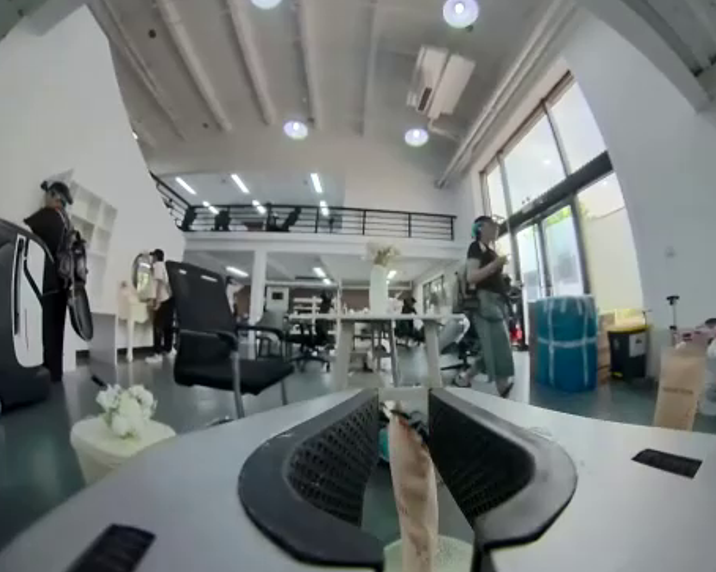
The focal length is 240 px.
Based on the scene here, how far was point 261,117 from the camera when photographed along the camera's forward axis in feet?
17.024

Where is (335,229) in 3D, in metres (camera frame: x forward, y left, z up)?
(5.898, 0.590, 1.412)

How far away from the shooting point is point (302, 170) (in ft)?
17.962

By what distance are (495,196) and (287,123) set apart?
4.852 m

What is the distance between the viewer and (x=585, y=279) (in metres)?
2.274

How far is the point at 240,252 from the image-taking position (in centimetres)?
561.8

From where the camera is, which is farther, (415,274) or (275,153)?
(415,274)

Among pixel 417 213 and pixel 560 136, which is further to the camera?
pixel 417 213

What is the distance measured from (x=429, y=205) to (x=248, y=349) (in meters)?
5.377

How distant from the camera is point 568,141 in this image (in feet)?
7.551

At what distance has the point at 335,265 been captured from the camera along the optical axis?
250.20 inches

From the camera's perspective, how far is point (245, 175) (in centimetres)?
559.3

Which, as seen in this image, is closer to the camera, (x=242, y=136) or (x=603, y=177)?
(x=603, y=177)

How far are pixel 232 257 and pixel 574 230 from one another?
7135 millimetres

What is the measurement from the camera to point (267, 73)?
398.5 cm

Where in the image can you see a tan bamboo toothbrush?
(413,534)

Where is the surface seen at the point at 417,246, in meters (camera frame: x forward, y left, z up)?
(5.613, -1.427, 0.964)

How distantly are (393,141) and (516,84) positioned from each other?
3.421 meters
